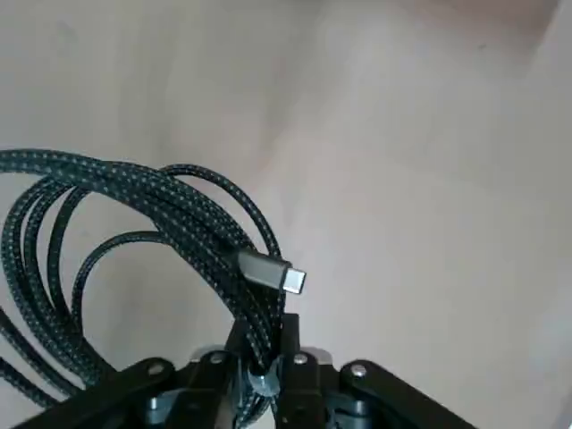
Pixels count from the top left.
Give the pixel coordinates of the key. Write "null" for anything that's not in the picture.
null
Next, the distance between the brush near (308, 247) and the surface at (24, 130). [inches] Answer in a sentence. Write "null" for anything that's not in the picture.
null
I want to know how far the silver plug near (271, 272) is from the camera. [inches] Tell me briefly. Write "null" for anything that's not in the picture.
Depth: 4.8 in.
